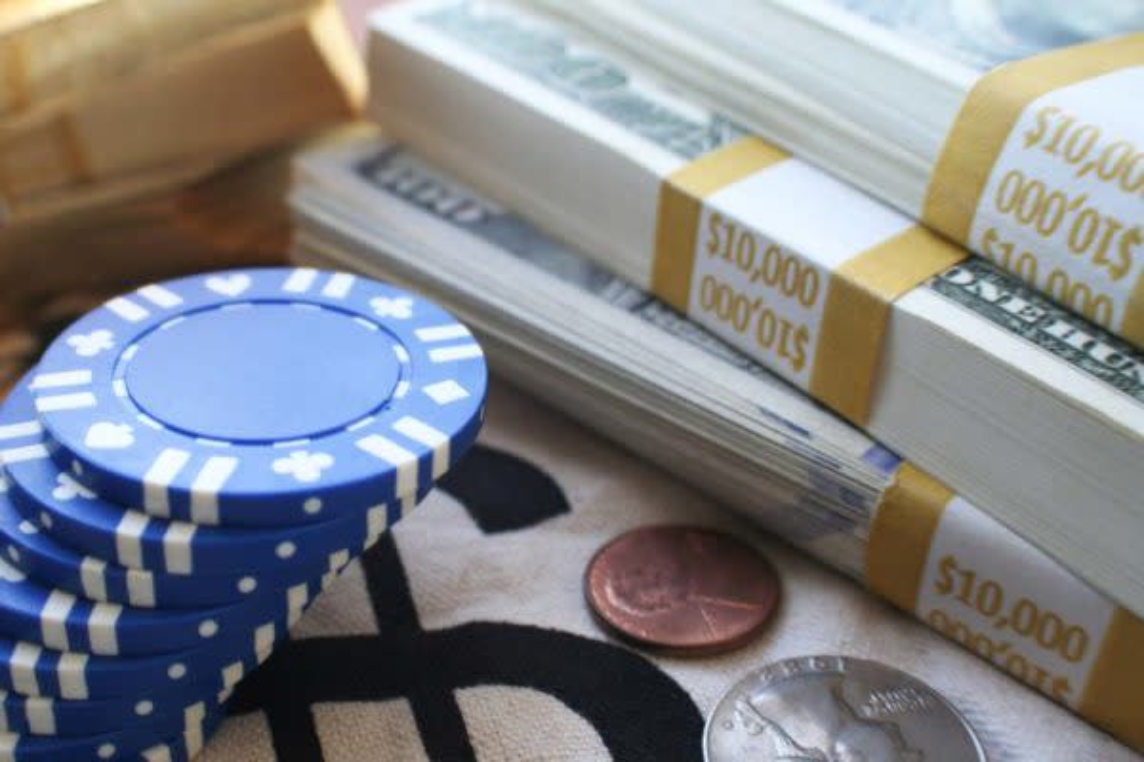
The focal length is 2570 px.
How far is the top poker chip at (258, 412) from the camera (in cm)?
22.4
